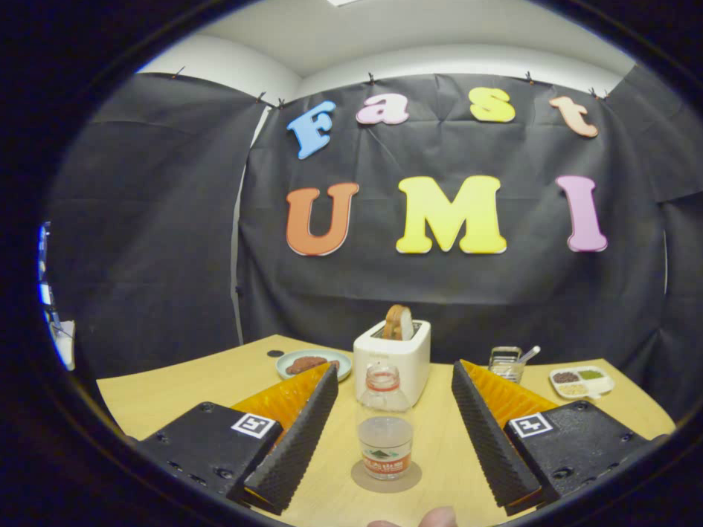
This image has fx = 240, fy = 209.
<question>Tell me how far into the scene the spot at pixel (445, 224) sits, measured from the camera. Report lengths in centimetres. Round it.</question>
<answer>69</answer>
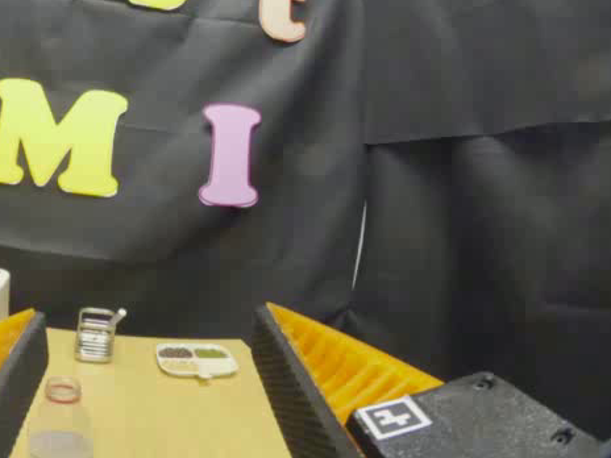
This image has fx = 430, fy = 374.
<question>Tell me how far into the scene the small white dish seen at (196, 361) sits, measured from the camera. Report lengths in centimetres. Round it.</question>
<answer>80</answer>
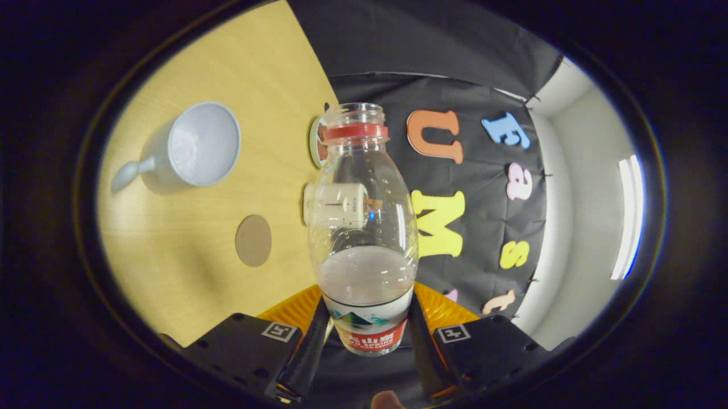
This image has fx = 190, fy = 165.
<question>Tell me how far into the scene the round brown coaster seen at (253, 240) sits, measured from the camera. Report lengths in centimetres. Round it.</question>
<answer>28</answer>
